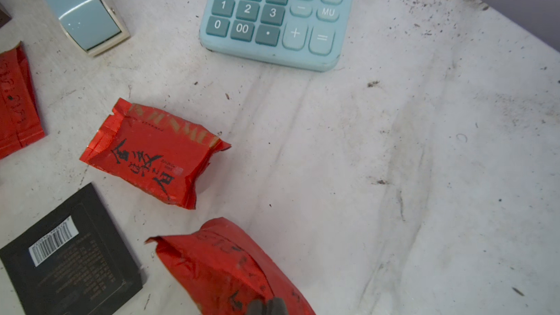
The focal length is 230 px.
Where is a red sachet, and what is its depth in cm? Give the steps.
Location: (148, 147)
Edge pixels: (137, 187), (173, 115)
Apparent size = sqrt((173 - 137)^2 + (187 - 115)^2) = 80 px
Real size ≈ 5.5 cm
Depth = focal length * real size / apparent size = 230 * 5.5 / 80 = 15.8 cm
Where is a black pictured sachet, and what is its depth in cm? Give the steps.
Location: (70, 264)
Edge pixels: (21, 302), (124, 245)
Apparent size = sqrt((124 - 21)^2 + (302 - 245)^2) = 118 px
Real size ≈ 8.0 cm
Depth = focal length * real size / apparent size = 230 * 8.0 / 118 = 15.6 cm
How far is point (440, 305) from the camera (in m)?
0.15
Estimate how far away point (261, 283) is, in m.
0.10
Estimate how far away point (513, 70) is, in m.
0.18
